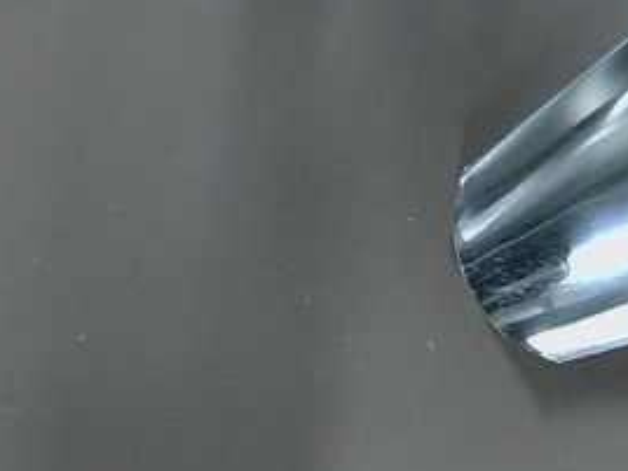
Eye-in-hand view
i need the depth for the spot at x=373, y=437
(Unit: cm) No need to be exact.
36
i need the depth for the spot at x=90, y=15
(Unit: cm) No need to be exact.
38
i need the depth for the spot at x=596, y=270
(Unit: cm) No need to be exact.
34
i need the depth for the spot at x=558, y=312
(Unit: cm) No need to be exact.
34
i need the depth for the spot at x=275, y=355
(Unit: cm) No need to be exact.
36
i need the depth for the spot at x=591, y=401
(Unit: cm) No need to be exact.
35
